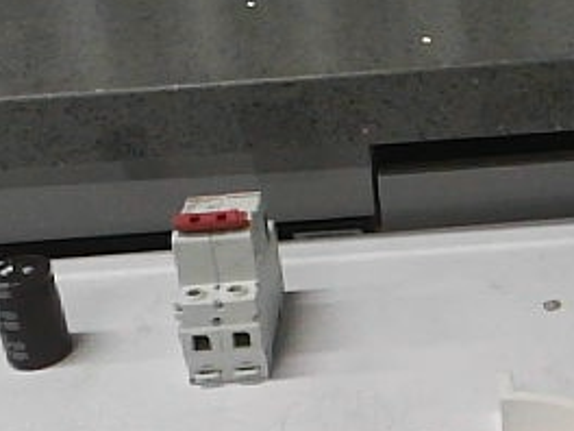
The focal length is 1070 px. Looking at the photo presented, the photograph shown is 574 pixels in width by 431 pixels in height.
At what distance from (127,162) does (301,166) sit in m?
0.091

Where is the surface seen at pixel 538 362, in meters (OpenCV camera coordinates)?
(0.110, 0.064, 0.459)

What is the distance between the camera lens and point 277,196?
593 mm

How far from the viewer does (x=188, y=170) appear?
584 mm

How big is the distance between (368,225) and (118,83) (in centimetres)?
15.4

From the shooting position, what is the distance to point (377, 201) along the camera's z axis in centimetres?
59.1

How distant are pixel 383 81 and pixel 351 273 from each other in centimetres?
10.0

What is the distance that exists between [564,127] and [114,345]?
24.8 centimetres

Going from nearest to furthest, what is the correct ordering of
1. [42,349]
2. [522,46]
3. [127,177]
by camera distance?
1. [42,349]
2. [522,46]
3. [127,177]

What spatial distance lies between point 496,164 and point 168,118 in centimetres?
17.5

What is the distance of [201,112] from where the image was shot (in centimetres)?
55.5

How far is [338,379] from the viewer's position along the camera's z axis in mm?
469

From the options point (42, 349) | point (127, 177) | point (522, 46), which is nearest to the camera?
point (42, 349)

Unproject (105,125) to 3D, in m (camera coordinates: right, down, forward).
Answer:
(-0.092, -0.046, 0.561)

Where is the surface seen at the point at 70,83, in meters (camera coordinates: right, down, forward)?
(-0.111, -0.068, 0.574)

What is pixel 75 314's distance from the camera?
557 millimetres

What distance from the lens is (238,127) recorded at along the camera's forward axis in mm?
556

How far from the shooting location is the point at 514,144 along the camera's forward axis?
57.8 centimetres

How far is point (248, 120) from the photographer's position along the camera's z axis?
0.554 metres

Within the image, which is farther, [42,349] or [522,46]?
[522,46]

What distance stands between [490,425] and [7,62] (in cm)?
35.5
